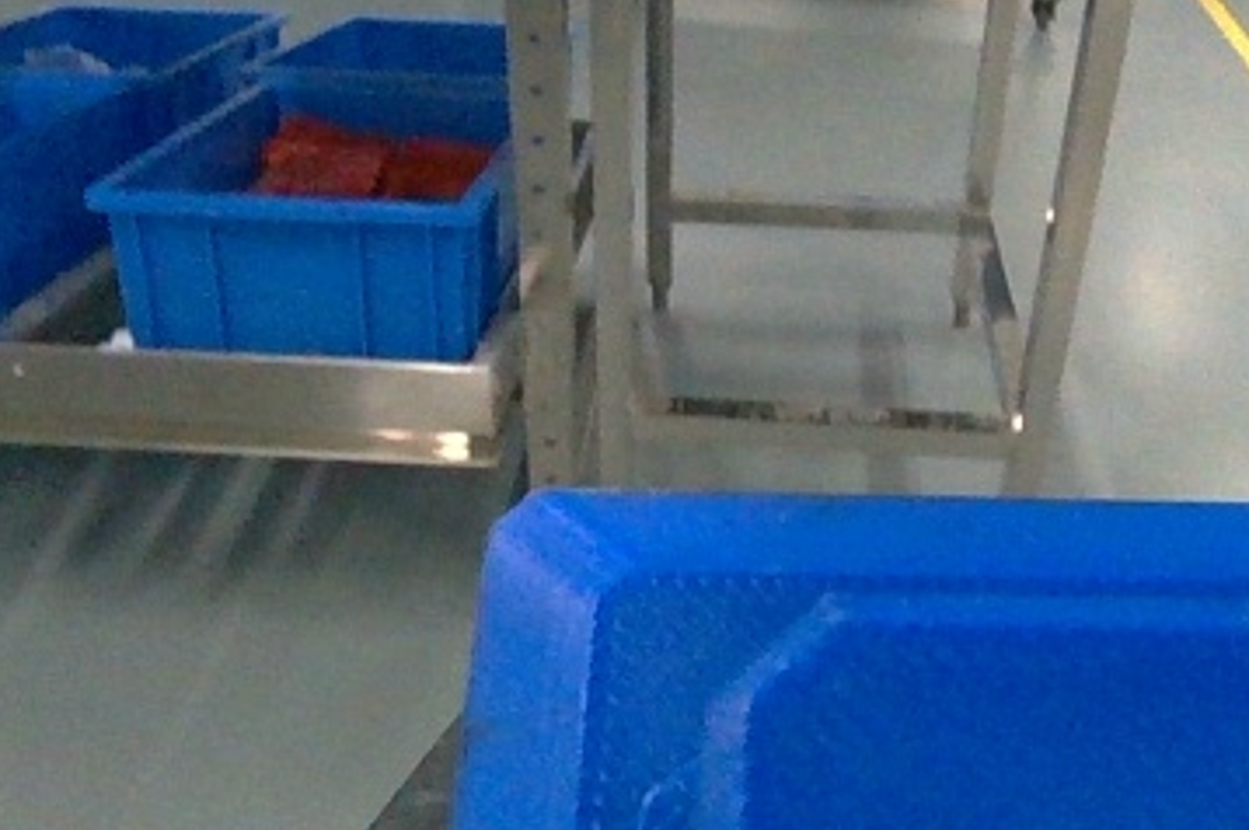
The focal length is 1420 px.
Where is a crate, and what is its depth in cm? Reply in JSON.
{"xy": [232, 266], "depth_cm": 129.4}
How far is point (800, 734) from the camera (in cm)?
6.4
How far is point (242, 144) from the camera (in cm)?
158.6
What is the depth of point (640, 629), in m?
0.067
